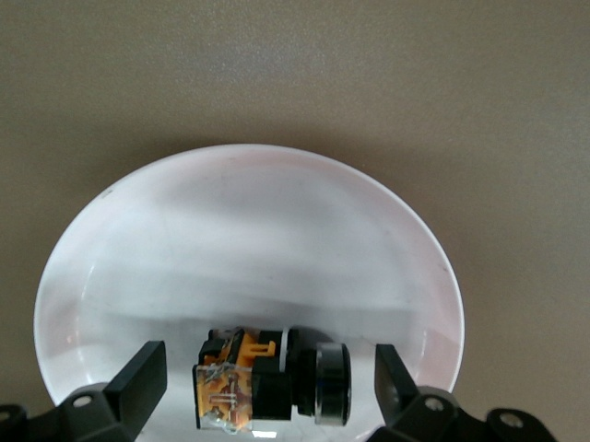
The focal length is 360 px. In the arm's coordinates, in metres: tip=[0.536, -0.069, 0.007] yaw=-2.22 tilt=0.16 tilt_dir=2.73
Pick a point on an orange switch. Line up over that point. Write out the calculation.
Orange switch: at (272, 376)
Spot straight below the gripper: (273, 352)
Gap right in the picture ≈ 0.000 m
Gap up in the picture ≈ 0.003 m
Picture right, in the arm's axes = (cos(yaw), sin(yaw)) = (cos(-2.22), sin(-2.22)) = (-0.605, -0.797)
Picture up, in the arm's axes = (-sin(yaw), cos(yaw)) = (0.797, -0.605)
Move = gap right × picture right + gap up × picture up = 0.000 × (-0.605, -0.797) + 0.003 × (0.797, -0.605) = (0.002, -0.002) m
Goal = tip + move = (0.536, -0.069) + (0.002, -0.002) = (0.538, -0.071) m
Length of the move = √(0.002² + (-0.002)²) = 0.003 m
Lined up before moving (within 0.02 m)? 0.003 < 0.02, so yes
